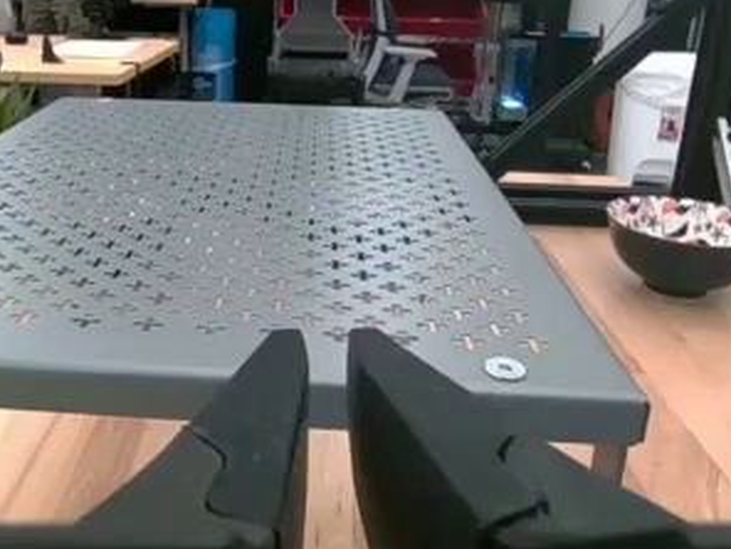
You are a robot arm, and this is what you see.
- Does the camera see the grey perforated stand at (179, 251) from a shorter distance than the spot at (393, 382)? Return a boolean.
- false
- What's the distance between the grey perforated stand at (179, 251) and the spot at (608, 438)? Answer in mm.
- approx. 131 mm
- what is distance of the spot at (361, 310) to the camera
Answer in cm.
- approx. 21.6 cm
